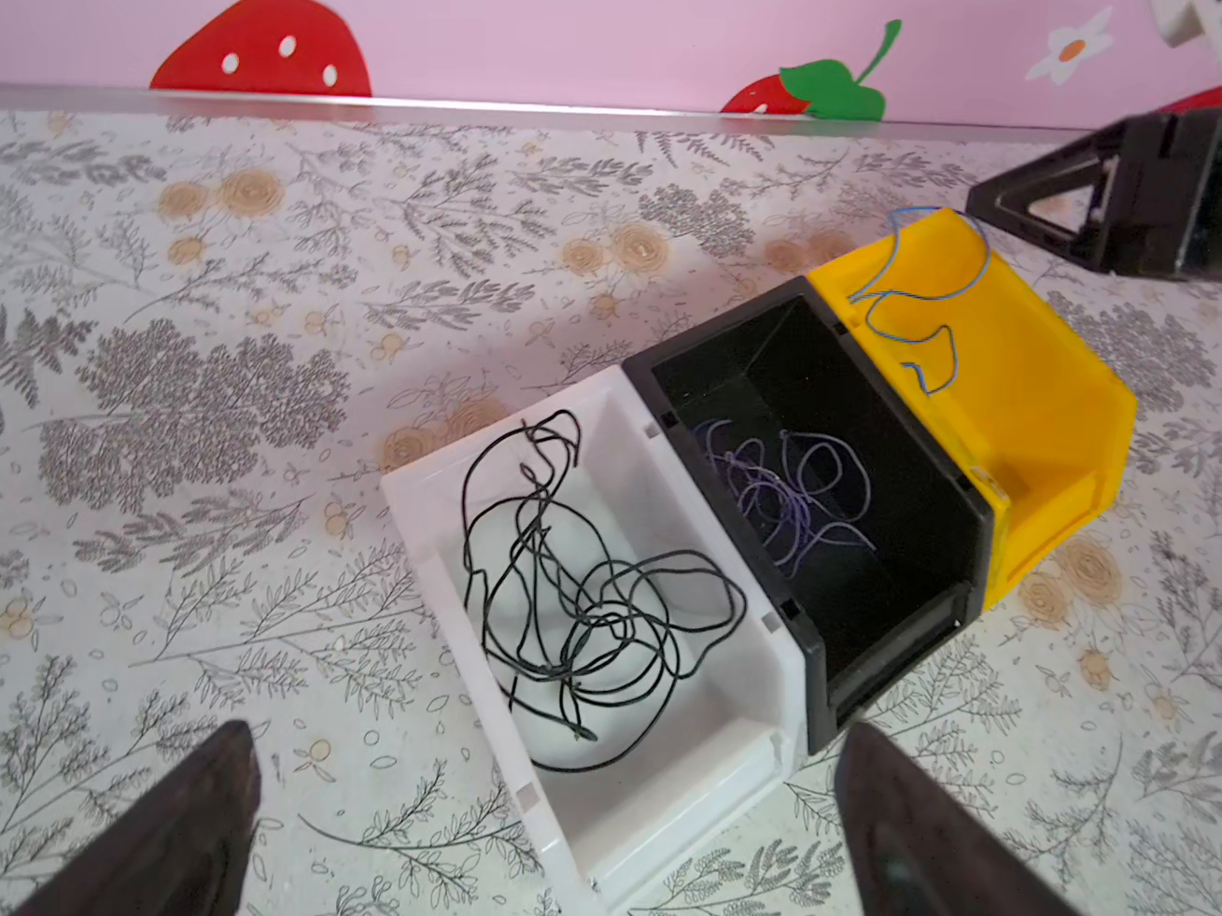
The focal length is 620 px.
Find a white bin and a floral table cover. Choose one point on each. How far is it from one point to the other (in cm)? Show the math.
White bin: at (635, 823), depth ≈ 25.0 cm
Floral table cover: at (37, 539), depth ≈ 30.4 cm
Offset in the image plane ≈ 29.9 cm
Depth offset = 30.4 − 25.0 = 5.4 cm
Distance = √(offset in the image plane² + depth offset²) = √(29.9² + 5.4²) = 30.4 cm
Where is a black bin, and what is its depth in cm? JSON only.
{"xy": [772, 367], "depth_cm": 36.9}
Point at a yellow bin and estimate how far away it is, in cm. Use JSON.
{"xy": [1033, 418], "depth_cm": 36.8}
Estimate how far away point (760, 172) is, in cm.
48.2
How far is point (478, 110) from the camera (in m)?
0.48
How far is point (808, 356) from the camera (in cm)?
34.0
